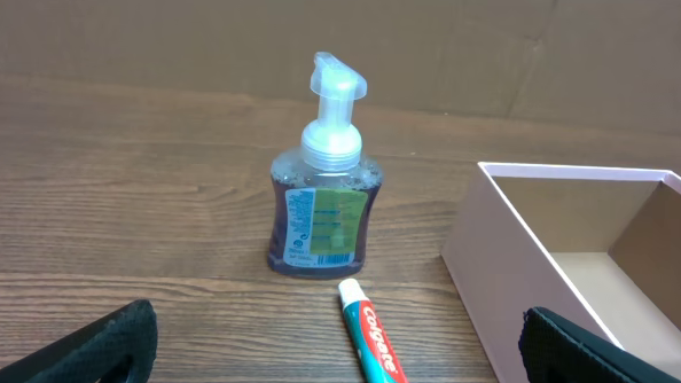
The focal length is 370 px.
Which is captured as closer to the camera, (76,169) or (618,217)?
(618,217)

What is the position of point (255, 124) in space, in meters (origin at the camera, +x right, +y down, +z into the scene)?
(-0.118, -0.093, 0.516)

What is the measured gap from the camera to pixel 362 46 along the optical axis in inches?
21.98

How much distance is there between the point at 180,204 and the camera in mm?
364

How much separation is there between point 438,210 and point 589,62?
16.61 inches

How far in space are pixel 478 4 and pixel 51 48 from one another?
621mm

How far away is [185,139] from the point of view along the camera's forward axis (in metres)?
0.463

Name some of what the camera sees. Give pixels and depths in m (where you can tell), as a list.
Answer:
- clear pump bottle [321, 193]
- toothpaste tube [373, 350]: 0.245 m

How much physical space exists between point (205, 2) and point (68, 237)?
0.359m

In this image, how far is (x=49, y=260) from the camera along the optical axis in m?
0.292

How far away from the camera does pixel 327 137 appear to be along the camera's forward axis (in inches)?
9.44

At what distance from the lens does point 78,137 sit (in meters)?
0.438

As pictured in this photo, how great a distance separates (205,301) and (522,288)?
0.729 ft

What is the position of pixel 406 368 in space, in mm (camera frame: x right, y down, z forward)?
(46, 122, 257)

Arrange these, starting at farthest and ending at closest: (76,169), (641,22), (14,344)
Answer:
1. (641,22)
2. (76,169)
3. (14,344)

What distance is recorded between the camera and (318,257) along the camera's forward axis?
291mm

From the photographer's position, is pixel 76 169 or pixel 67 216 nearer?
pixel 67 216

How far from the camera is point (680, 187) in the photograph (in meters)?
0.310
